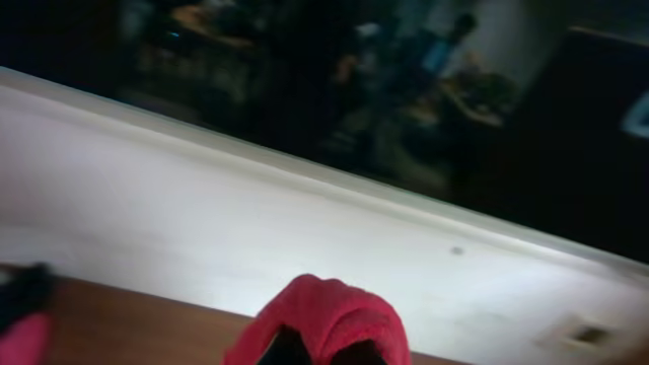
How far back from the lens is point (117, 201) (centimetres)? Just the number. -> 55.2
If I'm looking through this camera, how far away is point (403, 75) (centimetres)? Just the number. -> 46.7
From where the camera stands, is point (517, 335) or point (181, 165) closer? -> point (181, 165)
